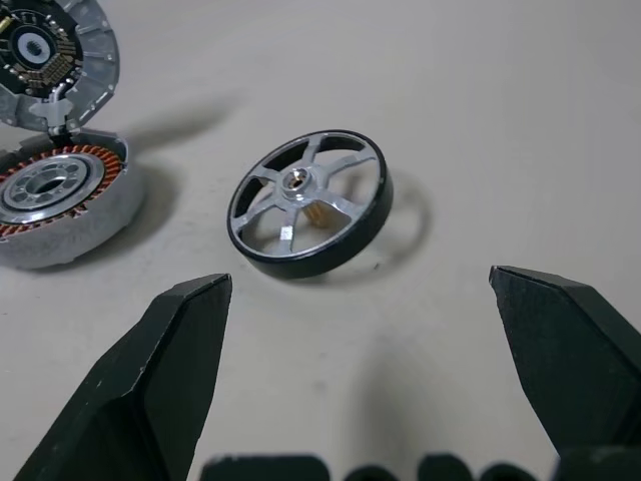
Query: If you cropped inward from the right edge of this photo, which would be cut off first, the lid or the shiny spoked rotor?
Result: the shiny spoked rotor
Query: Sweeping the shiny spoked rotor away from the lid means moving it which way in the image, left or right?
Result: right
Query: In a top-to-bottom list of what's in the photo, would the lid be placed after the shiny spoked rotor?
Result: no
Query: A caption banner slides in from one edge of the photo. From which edge, top or bottom, must it come to cover the shiny spoked rotor before the lid?
Result: bottom
